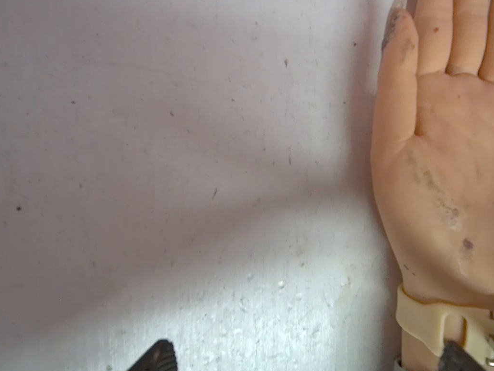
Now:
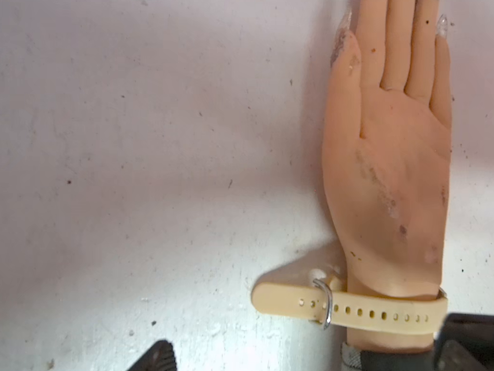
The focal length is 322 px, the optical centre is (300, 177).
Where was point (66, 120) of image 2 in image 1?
[7, 138]
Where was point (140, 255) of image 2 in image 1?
[111, 283]
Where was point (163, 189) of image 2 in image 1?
[132, 207]
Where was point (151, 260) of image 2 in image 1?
[125, 288]
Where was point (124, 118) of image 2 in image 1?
[77, 128]
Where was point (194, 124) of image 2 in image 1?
[164, 128]
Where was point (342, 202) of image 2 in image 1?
moved
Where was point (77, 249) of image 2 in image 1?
[36, 282]
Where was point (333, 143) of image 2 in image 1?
moved
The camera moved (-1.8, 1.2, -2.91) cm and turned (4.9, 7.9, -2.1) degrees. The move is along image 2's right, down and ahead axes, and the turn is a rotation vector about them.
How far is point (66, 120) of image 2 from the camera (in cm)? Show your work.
Same point in image 1: (7, 138)
Lens distortion: small
Corrected for the turn = (7, 138) rotated by (-4.9, -7.9, 2.1) degrees = (-82, 149)
Shift in x = -82 − 66 = -148 px
Pixels from centre = -82 − 300 = -382 px
Depth = (focal length × move right − pixels from centre × move ahead) ÷ shift = (322 × (-1.8) − (-382) × (-2.91)) ÷ (-148) = (-579.6 − 1111.62) ÷ (-148) = -1691.22 ÷ (-148) = 11.4 cm
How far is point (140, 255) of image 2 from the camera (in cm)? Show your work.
Same point in image 1: (111, 283)
Lens distortion: small, but non-square pixels can throw off triangulation
Depth by eye ≈ 12.7 cm
